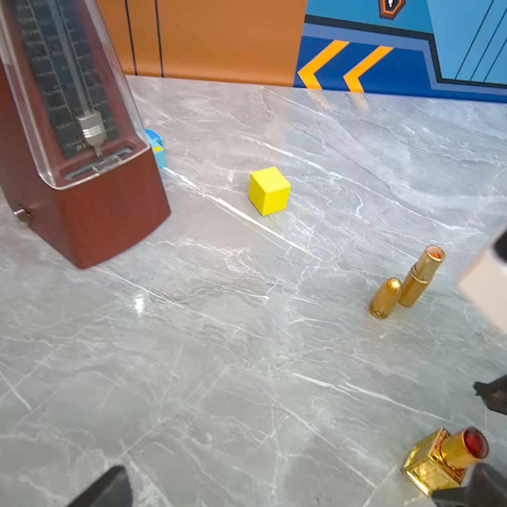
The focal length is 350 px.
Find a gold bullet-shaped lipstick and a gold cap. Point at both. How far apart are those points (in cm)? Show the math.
Gold bullet-shaped lipstick: pixel (423, 271), depth ~ 28.6 cm
Gold cap: pixel (386, 298), depth ~ 28.7 cm
Difference in the image plane ~ 3.8 cm
Depth difference = 28.7 - 28.6 = 0.1 cm
Distance = sqrt(difference in the image plane**2 + depth difference**2) = sqrt(3.8**2 + 0.1**2) = 3.8 cm
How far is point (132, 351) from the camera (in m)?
0.239
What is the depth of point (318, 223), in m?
0.359
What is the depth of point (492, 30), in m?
0.609
